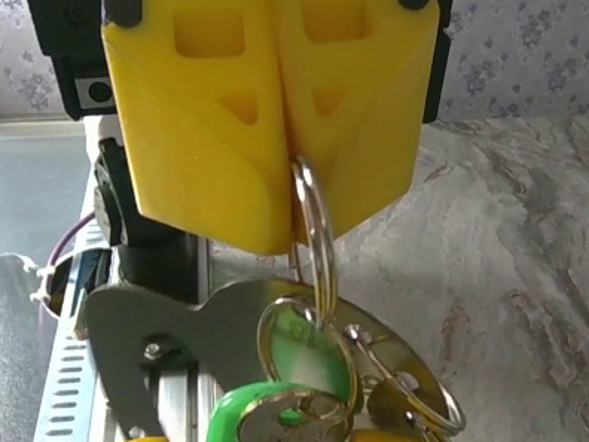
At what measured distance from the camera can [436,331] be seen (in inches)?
19.52

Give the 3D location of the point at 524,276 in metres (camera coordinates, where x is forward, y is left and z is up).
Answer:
(0.552, -0.213, -0.052)

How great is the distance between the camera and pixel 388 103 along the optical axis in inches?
3.27

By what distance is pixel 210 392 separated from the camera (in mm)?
439

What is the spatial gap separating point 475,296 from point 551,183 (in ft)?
0.708

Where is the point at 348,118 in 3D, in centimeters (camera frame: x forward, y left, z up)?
(7.9, -0.7, 1.4)

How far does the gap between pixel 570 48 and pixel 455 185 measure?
29.5 cm

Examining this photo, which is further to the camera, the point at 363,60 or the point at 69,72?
the point at 69,72

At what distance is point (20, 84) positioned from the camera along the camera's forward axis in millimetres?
709

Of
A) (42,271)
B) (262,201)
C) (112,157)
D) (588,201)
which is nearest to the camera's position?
(262,201)

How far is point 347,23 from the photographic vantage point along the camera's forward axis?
0.299 ft

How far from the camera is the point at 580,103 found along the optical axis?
2.793ft

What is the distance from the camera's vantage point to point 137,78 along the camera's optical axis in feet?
0.265

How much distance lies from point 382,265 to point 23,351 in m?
0.326

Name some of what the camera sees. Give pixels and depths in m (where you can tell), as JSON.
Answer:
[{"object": "keyring", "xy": [316, 241]}, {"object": "keys", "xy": [290, 426], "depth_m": 0.089}]

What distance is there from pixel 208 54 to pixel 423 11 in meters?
0.033

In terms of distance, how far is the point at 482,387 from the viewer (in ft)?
1.492

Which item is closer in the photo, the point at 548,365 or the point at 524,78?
the point at 548,365
